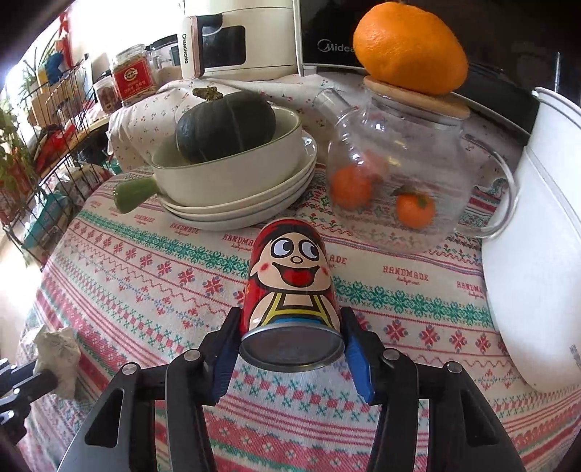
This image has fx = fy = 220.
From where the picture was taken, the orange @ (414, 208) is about 17.6 cm away.
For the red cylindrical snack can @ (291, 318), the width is 4.3 cm.
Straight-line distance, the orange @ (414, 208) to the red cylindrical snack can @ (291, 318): 15.6 cm.
